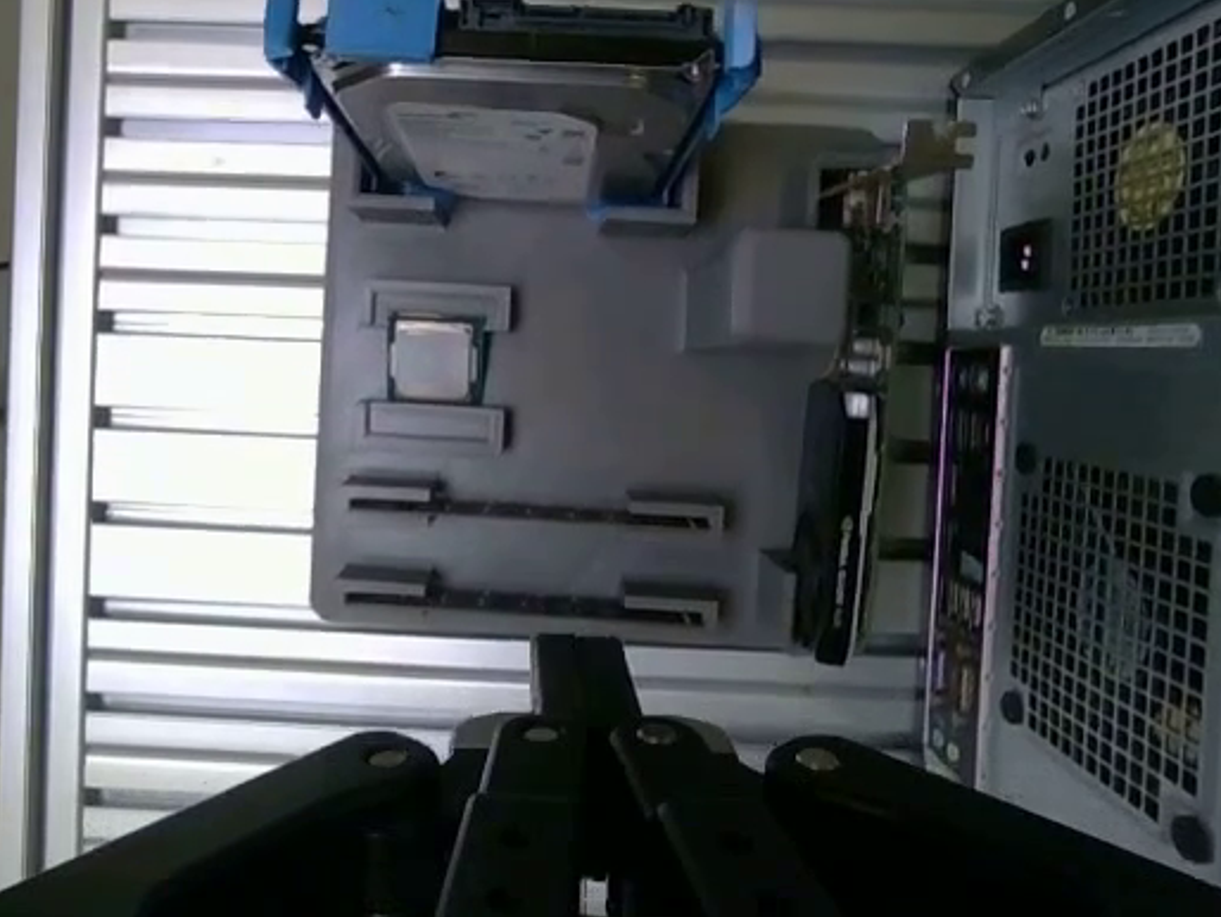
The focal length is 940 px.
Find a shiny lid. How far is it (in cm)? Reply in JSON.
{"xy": [435, 359], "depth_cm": 36.5}
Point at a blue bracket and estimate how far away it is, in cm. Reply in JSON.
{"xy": [381, 15], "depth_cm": 22.0}
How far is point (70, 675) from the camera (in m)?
0.39
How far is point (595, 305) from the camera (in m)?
0.37
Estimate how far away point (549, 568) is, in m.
0.37
